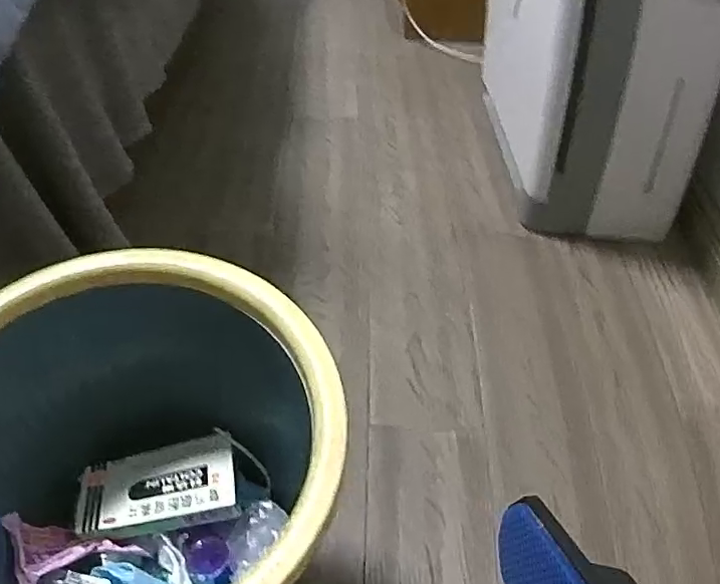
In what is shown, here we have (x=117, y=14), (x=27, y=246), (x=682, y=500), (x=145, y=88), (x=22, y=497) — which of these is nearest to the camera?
(x=22, y=497)

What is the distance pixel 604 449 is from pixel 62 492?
51.5cm

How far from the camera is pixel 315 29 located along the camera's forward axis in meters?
1.326

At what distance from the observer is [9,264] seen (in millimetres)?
500

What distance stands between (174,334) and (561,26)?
0.542 m

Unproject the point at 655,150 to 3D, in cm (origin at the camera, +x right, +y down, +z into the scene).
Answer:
(38.7, -18.6, 72.2)

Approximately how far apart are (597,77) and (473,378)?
37.9 cm

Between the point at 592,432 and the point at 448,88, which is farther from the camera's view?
the point at 448,88

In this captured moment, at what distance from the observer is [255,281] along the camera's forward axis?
357mm

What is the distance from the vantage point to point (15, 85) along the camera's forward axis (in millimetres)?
425

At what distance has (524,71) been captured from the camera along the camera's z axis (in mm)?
785

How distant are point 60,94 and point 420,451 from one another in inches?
19.07

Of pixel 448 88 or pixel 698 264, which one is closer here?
pixel 698 264

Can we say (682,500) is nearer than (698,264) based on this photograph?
Yes

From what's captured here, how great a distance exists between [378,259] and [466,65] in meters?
0.638

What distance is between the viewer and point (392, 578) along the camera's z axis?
19.38 inches

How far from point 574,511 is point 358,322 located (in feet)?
1.031

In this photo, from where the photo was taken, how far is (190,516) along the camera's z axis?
40.6 centimetres

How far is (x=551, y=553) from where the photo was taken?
0.302 feet

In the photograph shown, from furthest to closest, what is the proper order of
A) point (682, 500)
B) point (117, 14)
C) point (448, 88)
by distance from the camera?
point (448, 88), point (117, 14), point (682, 500)

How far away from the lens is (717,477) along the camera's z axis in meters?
0.566

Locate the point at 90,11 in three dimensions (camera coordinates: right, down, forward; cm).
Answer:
(-26.7, -30.2, 55.5)

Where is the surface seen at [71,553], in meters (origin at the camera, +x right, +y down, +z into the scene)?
(-0.200, 0.186, 0.376)
